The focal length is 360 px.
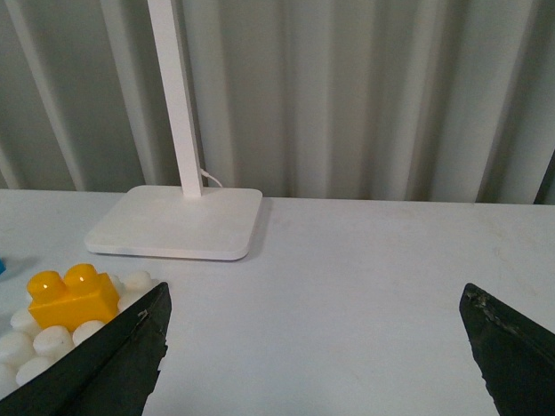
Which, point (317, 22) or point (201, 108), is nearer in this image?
point (317, 22)

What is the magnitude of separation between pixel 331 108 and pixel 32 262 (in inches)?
17.77

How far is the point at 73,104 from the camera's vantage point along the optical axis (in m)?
0.587

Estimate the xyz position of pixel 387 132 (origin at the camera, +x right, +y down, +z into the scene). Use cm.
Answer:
(17.1, -11.7, 55.1)

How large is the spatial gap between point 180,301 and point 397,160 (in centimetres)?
38.4

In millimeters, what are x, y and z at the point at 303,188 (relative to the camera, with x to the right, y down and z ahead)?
(45, -33, 610)

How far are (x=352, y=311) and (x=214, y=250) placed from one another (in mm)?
172

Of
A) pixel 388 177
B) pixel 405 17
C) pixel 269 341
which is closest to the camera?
pixel 269 341

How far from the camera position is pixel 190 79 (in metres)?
0.524

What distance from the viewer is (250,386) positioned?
11.16 inches

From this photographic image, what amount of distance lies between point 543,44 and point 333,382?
1.642 ft

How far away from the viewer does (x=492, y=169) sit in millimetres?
567

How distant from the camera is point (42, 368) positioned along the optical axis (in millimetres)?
269

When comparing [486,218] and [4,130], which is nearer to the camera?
[486,218]

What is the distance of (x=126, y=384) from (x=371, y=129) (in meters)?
0.543

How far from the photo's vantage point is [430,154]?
56.9 centimetres

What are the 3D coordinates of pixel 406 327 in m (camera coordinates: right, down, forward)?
(0.122, 0.113, 0.331)

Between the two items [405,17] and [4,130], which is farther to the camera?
[4,130]

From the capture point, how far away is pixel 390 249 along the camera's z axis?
0.435 m

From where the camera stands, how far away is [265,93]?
54.9 centimetres

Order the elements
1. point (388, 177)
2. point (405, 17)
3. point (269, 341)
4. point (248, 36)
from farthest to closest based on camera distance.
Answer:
point (388, 177)
point (248, 36)
point (405, 17)
point (269, 341)

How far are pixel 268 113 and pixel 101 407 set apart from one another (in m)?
0.531

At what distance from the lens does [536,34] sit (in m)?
0.459
